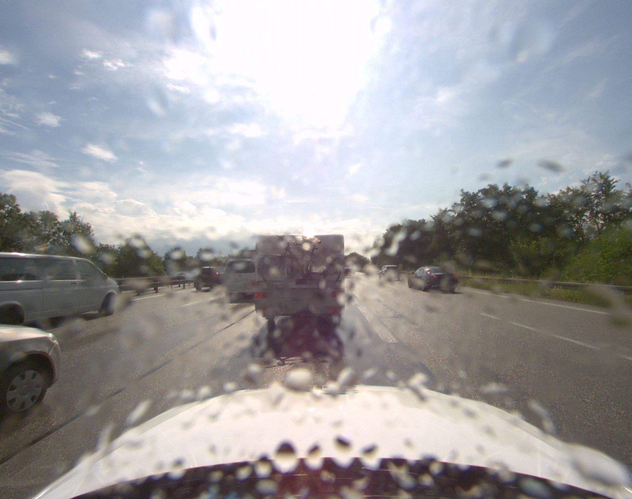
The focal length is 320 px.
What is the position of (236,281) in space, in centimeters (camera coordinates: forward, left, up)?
(1539, 377, -157)

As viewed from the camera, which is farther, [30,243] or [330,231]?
[30,243]

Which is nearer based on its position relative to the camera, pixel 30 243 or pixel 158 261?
pixel 30 243

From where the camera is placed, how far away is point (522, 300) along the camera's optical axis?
13257 mm

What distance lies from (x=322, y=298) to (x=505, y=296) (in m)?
12.2

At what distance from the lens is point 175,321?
9.41 metres

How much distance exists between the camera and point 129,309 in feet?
39.9

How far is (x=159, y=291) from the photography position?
22.9m

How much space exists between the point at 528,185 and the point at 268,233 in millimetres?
28240

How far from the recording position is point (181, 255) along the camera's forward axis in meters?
78.8

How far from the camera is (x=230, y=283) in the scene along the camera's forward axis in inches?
606

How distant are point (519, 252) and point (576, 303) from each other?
11.4 meters

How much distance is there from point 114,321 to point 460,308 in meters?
11.2

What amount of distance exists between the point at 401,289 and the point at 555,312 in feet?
36.8

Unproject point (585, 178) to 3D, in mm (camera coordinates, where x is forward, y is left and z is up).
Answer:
(28997, -24902, 6410)

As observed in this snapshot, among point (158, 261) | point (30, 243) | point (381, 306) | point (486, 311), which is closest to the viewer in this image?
point (486, 311)

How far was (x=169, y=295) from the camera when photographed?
18587 millimetres

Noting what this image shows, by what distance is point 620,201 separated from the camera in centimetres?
2687

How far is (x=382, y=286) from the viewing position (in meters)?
23.9

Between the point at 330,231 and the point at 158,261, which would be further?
the point at 158,261

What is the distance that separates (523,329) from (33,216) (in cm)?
5211

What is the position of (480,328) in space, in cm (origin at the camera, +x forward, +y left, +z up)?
(731, -390, -185)

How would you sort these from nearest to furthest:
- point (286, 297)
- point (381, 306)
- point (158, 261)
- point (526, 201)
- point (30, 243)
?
1. point (286, 297)
2. point (381, 306)
3. point (526, 201)
4. point (30, 243)
5. point (158, 261)
